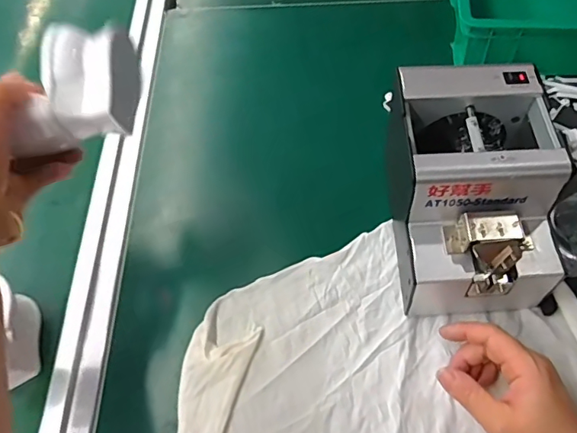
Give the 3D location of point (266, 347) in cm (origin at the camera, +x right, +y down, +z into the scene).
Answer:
(-1.6, 11.5, 45.0)

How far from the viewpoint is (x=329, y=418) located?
0.413 metres

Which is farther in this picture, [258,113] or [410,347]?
[258,113]

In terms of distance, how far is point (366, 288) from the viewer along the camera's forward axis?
18.37 inches

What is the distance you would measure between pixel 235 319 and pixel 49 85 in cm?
24.3

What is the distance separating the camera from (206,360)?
44.2 centimetres

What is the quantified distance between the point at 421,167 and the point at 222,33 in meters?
0.410

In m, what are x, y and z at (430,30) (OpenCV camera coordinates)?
(0.186, -0.243, 0.607)

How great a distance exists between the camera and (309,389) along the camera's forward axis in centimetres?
42.8

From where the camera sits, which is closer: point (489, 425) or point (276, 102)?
point (489, 425)

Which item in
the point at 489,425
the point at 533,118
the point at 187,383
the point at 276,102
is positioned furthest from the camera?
the point at 276,102

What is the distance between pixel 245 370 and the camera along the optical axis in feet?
1.441

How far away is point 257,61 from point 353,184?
0.211 m

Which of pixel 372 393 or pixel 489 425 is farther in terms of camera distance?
pixel 372 393

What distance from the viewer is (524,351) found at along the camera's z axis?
350mm

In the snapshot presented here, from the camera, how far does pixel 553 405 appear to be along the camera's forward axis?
0.336m

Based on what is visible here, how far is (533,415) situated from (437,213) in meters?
0.172

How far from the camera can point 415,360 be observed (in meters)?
0.429

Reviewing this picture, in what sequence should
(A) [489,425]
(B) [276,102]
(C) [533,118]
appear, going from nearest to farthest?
(A) [489,425] → (C) [533,118] → (B) [276,102]

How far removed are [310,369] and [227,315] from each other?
9.2cm

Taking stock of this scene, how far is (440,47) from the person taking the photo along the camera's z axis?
1.989ft

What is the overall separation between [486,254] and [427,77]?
0.522 feet

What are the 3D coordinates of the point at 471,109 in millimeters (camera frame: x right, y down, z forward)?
(160, -93, 403)
